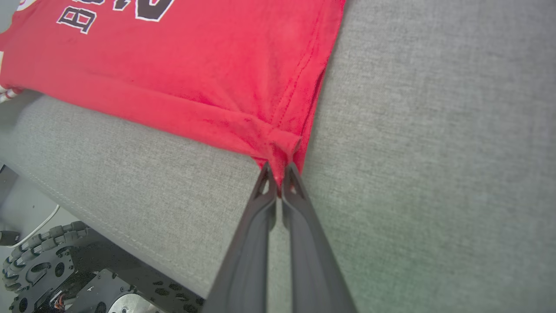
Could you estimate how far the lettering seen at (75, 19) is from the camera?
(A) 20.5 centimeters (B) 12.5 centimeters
A
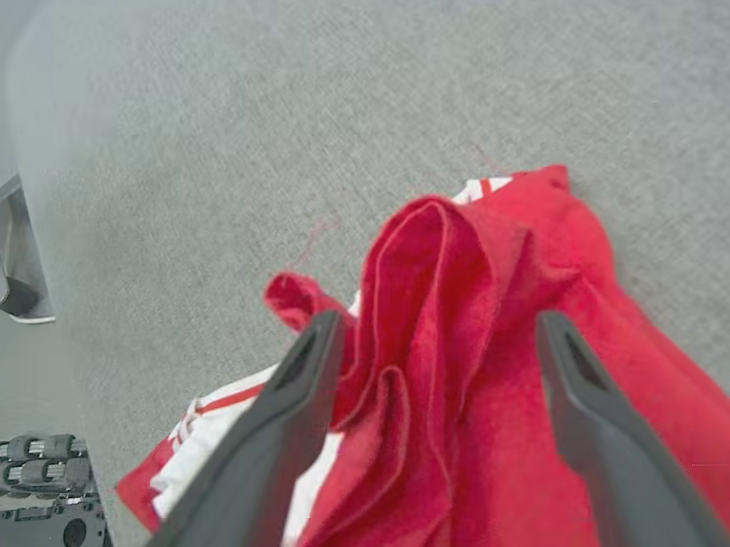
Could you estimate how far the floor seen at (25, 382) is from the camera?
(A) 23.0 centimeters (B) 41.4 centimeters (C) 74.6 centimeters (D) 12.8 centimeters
C
